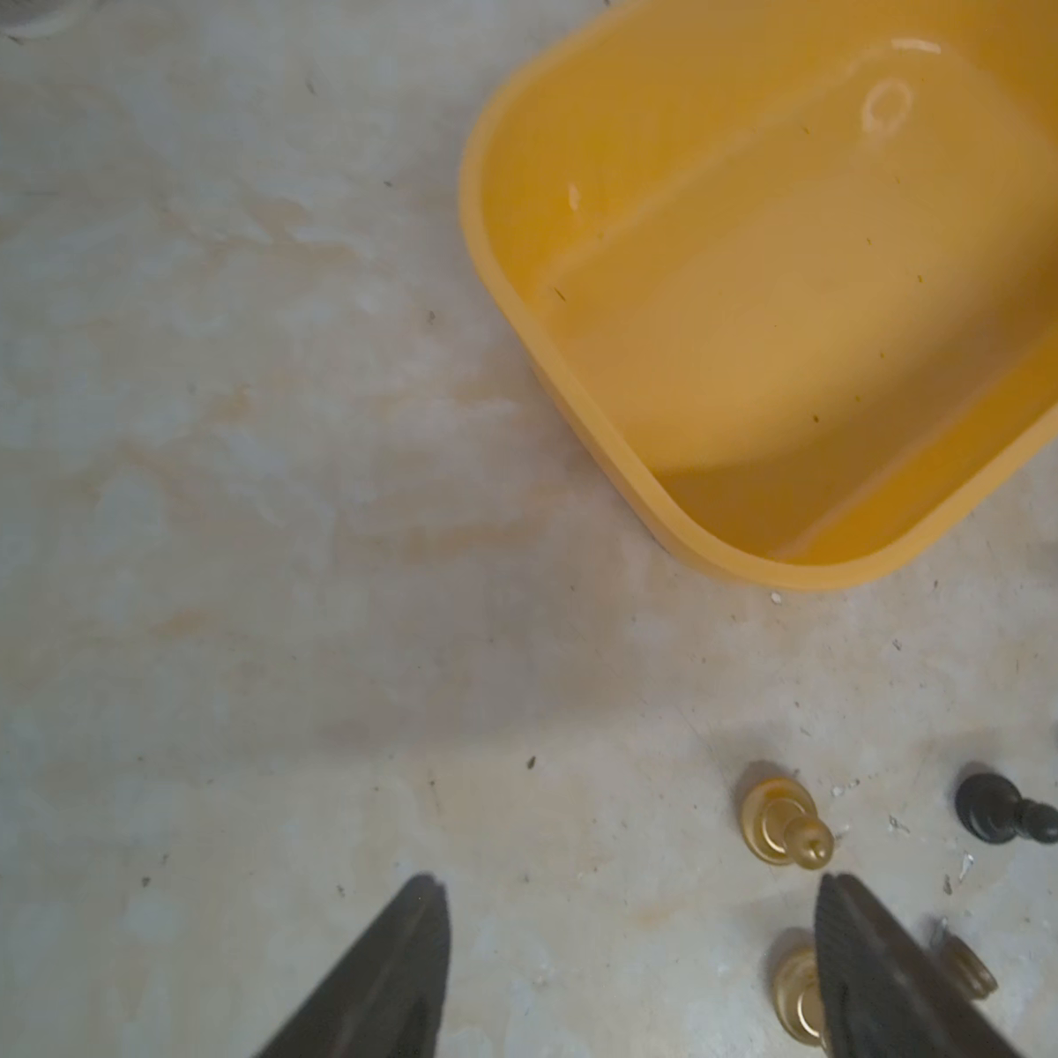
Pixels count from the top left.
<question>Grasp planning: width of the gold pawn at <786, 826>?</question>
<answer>0.024 metres.</answer>
